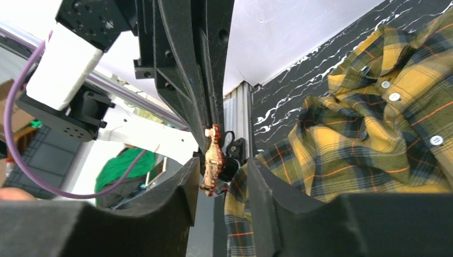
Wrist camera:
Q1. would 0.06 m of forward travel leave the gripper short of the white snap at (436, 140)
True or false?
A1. true

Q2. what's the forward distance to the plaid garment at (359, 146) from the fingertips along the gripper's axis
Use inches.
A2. Approximately 4.3 in.

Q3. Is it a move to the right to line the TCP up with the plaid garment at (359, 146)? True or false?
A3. true

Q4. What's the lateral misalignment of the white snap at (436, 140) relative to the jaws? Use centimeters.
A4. Estimate: 27.0 cm to the right.

